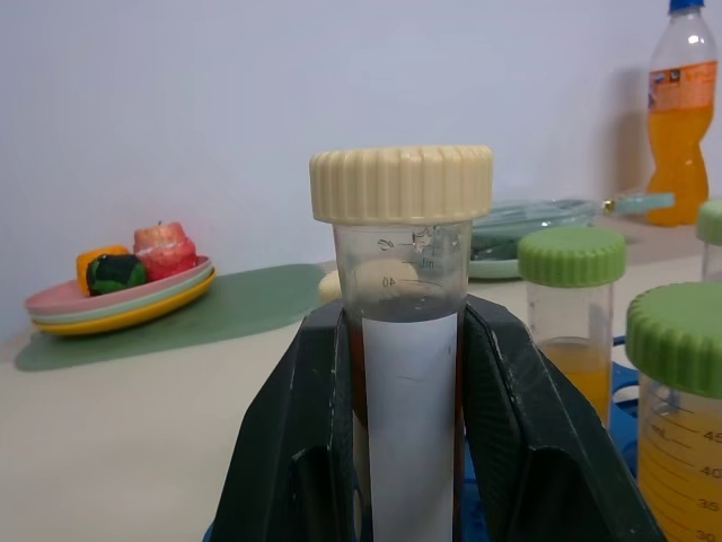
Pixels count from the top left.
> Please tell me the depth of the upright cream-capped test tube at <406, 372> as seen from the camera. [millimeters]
Approximately 80 millimeters.
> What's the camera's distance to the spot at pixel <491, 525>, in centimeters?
Approximately 6.9 centimeters.
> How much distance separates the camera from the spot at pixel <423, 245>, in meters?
Approximately 0.076 meters.
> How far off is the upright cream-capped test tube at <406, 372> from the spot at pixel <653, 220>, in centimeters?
Approximately 60.2 centimeters.
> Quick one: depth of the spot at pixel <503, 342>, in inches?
Approximately 2.9 inches.
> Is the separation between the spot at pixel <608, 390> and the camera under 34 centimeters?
Yes.
